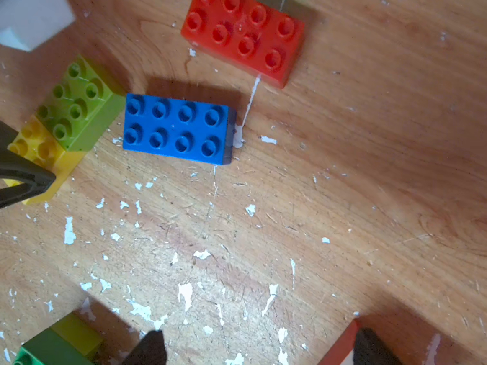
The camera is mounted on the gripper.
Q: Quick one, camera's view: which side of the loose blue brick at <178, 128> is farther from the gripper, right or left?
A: left
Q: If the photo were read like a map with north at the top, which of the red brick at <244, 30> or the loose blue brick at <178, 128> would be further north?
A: the red brick
